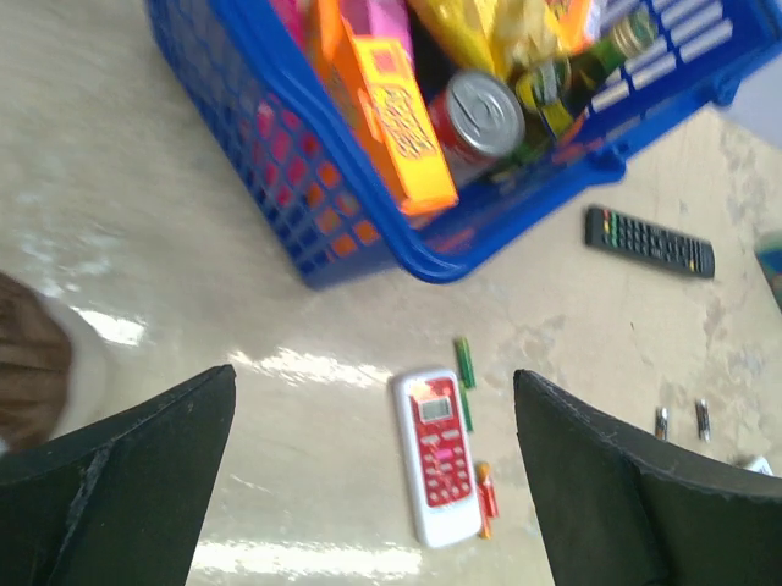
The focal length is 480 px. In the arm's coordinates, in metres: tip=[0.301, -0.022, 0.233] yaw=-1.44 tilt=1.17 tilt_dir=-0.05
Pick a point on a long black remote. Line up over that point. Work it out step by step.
Long black remote: pixel (617, 232)
Going straight down, the gripper lands at: (260, 411)
Gap right in the image ≈ 0.353 m
Gap up in the image ≈ 0.194 m
Image right, in the arm's axes = (cos(yaw), sin(yaw)) = (cos(-1.44), sin(-1.44)) = (0.130, -0.991)
Image up, in the arm's axes = (-sin(yaw), cos(yaw)) = (0.991, 0.130)
Move = gap right × image right + gap up × image up = 0.353 × (0.130, -0.991) + 0.194 × (0.991, 0.130) = (0.238, -0.325) m
Goal = tip + move = (0.301, -0.022) + (0.238, -0.325) = (0.539, -0.347) m
Distance to move = √(0.238² + (-0.325)²) = 0.403 m
Lined up before the move (within 0.02 m)? 0.403 ≥ 0.02, so no
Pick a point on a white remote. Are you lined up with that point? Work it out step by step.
White remote: pixel (441, 475)
Going straight down, the gripper lands at: (260, 411)
Gap right in the image ≈ 0.138 m
Gap up in the image ≈ -0.045 m
Image right, in the arm's axes = (cos(yaw), sin(yaw)) = (cos(-1.44), sin(-1.44)) = (0.130, -0.991)
Image up, in the arm's axes = (-sin(yaw), cos(yaw)) = (0.991, 0.130)
Move = gap right × image right + gap up × image up = 0.138 × (0.130, -0.991) + (-0.045) × (0.991, 0.130) = (-0.027, -0.143) m
Goal = tip + move = (0.301, -0.022) + (-0.027, -0.143) = (0.274, -0.165) m
Distance to move = √((-0.027)² + (-0.143)²) = 0.146 m
Lined up (within 0.02 m)? 0.146 ≥ 0.02, so no
